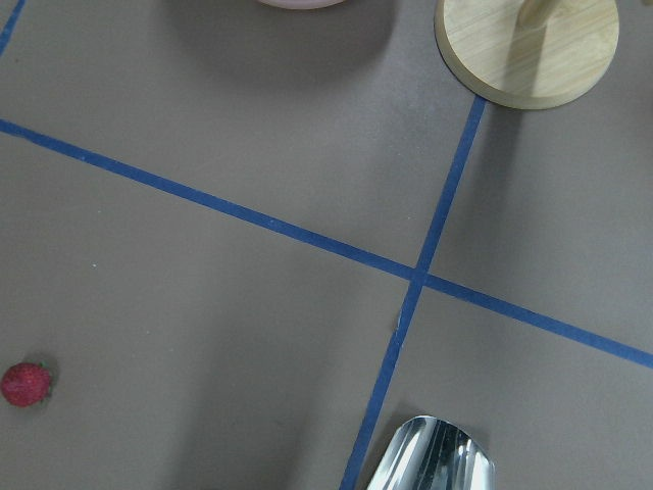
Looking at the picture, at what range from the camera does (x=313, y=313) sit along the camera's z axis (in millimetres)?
361

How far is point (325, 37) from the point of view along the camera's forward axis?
1.310 ft

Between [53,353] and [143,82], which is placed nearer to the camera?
[53,353]

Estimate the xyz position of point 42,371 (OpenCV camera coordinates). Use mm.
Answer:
(-209, 93, 344)

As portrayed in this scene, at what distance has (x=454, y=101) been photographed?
0.388m

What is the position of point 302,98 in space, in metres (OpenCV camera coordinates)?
(-0.021, -0.120, 0.390)

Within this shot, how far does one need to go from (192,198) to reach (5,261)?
15.4 cm

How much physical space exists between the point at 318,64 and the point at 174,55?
12.2 centimetres

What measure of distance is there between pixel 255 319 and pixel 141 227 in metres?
0.117

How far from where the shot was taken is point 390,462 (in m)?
0.326

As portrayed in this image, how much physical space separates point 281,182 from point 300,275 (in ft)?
0.251

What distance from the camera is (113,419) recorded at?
350 millimetres

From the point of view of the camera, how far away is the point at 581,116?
1.261 feet

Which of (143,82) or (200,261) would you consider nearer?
(200,261)

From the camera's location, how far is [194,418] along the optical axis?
1.146ft

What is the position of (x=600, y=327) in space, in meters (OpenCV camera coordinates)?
(0.206, 0.063, 0.356)

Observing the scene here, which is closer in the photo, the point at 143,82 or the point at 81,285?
the point at 81,285

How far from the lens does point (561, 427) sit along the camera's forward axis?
0.344 metres

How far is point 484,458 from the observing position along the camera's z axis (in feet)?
1.080

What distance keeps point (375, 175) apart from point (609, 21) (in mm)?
231

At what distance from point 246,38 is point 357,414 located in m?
0.318
